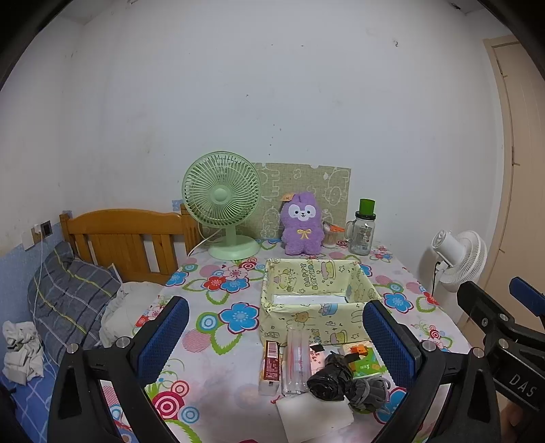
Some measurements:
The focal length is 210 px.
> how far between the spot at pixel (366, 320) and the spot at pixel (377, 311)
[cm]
About 1.3cm
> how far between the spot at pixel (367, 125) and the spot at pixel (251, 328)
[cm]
About 75.9cm
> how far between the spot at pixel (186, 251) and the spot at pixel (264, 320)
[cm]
About 59.9cm
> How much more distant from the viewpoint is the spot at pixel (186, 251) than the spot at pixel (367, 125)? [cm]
About 14.3cm
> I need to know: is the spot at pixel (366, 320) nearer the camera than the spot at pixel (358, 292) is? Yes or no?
Yes
